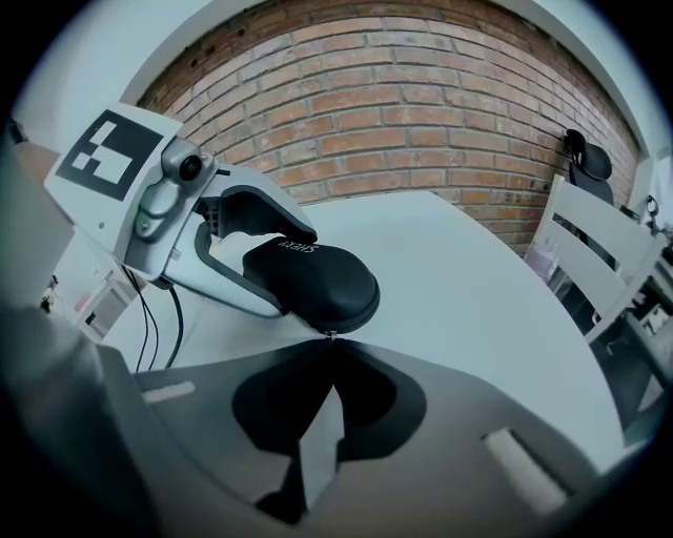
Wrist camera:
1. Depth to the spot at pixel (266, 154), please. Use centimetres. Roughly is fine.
approximately 40 centimetres
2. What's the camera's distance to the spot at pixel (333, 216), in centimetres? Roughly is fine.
approximately 36 centimetres
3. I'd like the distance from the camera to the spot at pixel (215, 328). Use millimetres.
approximately 163 millimetres
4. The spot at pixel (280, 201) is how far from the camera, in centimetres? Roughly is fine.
approximately 13 centimetres
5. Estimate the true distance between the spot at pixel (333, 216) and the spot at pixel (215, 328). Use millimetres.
approximately 311 millimetres
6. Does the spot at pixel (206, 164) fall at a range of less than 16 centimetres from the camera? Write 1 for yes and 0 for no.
1
